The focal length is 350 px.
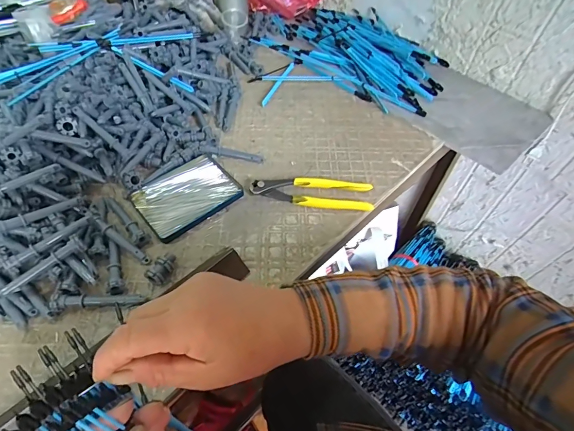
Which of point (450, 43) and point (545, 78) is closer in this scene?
point (545, 78)

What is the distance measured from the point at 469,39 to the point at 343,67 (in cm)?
22.7

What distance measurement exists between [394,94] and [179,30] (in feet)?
1.29

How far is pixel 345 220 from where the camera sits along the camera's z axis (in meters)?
0.47

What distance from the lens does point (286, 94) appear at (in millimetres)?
631

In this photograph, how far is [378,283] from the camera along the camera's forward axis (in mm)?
283

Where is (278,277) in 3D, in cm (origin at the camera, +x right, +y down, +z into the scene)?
(-1.0, 7.2, 41.7)

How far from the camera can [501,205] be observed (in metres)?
0.75

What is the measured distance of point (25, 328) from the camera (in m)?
0.37

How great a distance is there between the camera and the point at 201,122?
561 millimetres

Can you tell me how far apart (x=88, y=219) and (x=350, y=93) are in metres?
0.47

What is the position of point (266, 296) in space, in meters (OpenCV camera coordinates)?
(-0.015, 0.059, 0.255)

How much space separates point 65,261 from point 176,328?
0.26 metres

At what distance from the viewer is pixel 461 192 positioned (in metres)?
0.81

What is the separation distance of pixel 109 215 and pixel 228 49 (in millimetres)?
418

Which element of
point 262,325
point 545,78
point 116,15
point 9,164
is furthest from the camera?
point 116,15

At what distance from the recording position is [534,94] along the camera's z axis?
1.930ft

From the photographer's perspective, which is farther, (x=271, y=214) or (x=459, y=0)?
(x=459, y=0)

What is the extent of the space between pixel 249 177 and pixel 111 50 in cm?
31.0

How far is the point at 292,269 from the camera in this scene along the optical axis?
1.387 ft

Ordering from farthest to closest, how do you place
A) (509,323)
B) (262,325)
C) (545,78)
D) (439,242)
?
(439,242)
(545,78)
(509,323)
(262,325)

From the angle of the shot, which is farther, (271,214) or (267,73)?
(267,73)

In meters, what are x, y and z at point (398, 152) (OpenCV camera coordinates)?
(0.172, -0.097, 0.547)
